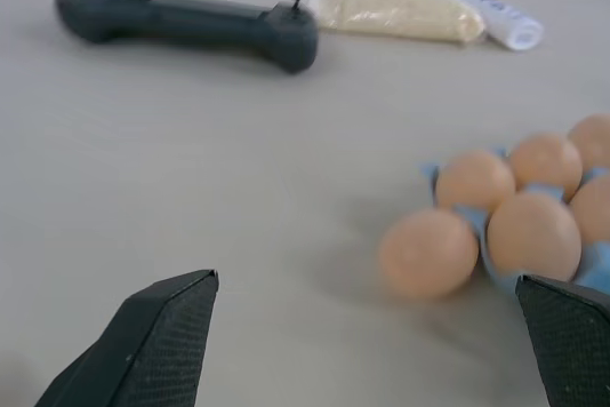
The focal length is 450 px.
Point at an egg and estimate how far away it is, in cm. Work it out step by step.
Pixel: (548, 254)
Edges: (488, 229), (580, 240)
Size in the image = √((580 - 488)² + (240 - 229)²) = 93 px
Real size ≈ 3.6 cm
Depth = focal length · real size / size in the image = 450 · 3.6 / 93 = 17.4 cm
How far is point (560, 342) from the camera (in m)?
0.09
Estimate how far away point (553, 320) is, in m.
0.09
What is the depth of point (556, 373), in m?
0.09
